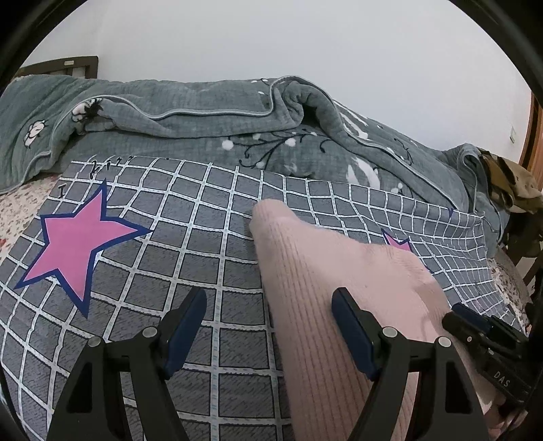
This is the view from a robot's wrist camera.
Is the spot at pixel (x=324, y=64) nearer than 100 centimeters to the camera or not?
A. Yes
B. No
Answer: A. Yes
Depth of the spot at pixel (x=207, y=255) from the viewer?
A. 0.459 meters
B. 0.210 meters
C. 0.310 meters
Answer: B. 0.210 meters
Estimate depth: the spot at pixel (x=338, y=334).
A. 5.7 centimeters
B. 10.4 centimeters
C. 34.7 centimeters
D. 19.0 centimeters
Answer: B. 10.4 centimeters
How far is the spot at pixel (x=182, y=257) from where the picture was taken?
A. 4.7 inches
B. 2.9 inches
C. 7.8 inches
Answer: C. 7.8 inches
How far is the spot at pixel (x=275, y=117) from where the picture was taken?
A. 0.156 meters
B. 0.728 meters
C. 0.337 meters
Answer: C. 0.337 meters
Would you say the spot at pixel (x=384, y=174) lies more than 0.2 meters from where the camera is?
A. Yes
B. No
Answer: A. Yes
